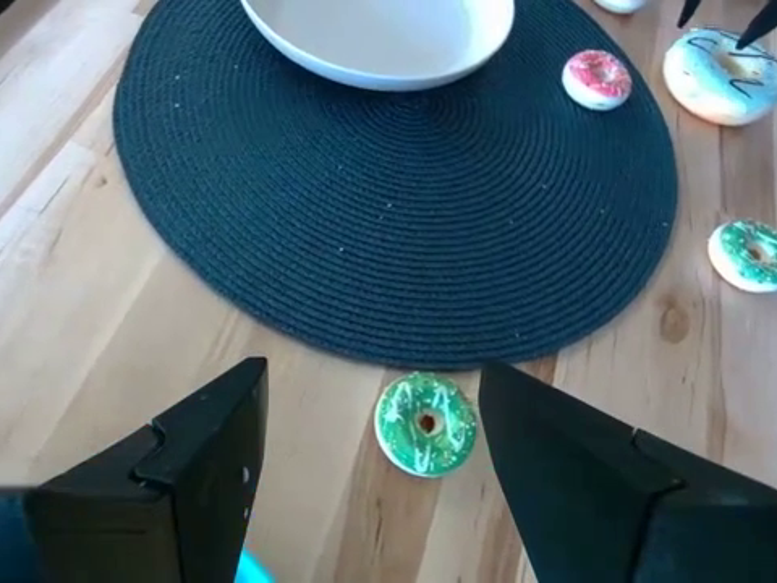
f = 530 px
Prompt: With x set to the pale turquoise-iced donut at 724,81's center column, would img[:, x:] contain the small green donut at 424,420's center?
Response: No.

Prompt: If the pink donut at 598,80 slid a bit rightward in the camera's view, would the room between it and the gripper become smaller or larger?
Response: Larger.

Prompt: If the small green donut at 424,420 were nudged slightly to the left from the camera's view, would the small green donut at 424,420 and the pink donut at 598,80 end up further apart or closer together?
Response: Further apart.

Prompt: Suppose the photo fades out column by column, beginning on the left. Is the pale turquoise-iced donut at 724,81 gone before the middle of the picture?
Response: No.

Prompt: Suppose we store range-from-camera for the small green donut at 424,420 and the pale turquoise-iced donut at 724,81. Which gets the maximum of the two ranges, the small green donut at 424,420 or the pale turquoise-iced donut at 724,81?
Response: The pale turquoise-iced donut.

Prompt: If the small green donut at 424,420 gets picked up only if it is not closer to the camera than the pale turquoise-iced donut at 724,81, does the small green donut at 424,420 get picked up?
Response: No.

